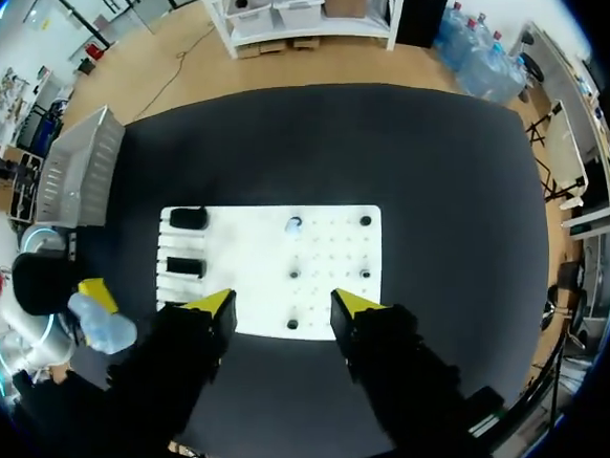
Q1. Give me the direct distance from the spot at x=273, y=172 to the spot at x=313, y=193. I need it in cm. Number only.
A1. 6.0

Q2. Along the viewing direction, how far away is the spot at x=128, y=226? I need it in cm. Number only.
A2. 28.7

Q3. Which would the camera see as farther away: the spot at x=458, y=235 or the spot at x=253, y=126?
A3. spot at x=253, y=126

